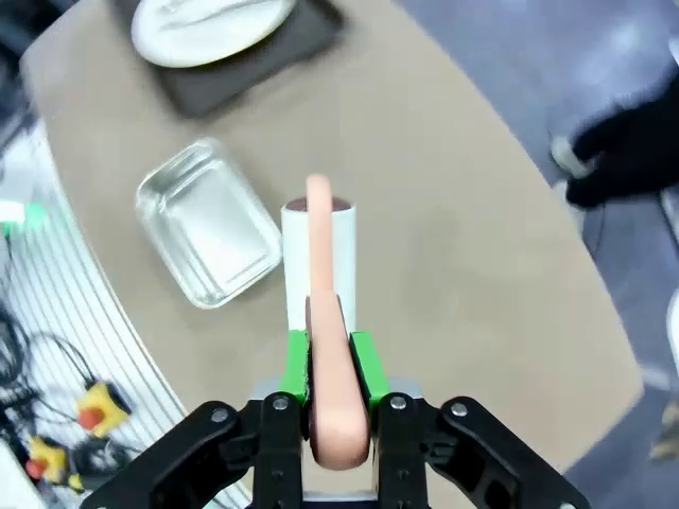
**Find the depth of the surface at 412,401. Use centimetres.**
10.7

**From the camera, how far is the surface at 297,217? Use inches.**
7.8

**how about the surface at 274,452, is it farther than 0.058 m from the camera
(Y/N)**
Y.

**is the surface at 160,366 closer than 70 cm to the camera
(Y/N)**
Y.

